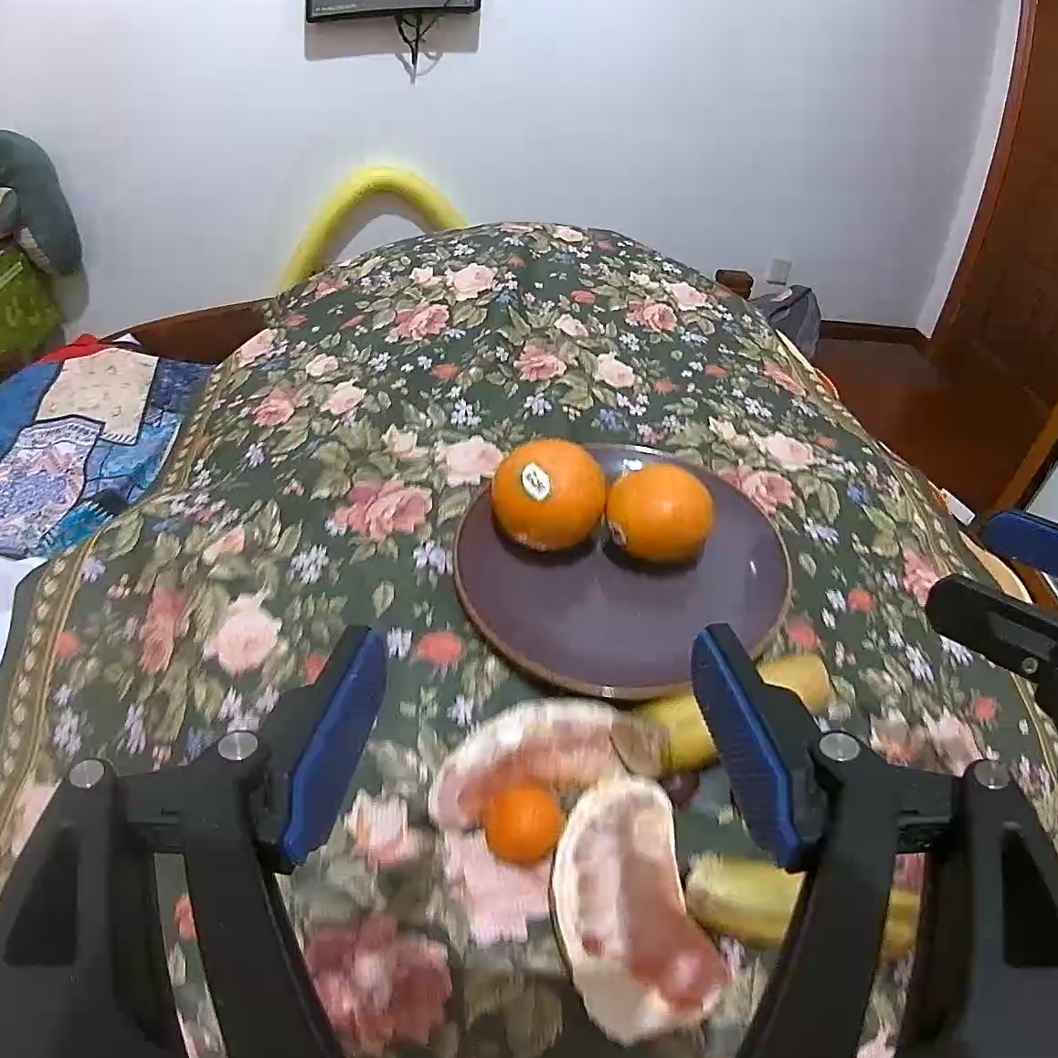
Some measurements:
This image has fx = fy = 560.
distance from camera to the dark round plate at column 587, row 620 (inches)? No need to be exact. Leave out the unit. 12
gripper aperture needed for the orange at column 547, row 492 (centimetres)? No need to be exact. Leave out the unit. 6
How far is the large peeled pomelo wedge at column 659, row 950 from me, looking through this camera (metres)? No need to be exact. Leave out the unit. 0.15
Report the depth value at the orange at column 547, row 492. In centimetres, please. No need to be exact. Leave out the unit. 30
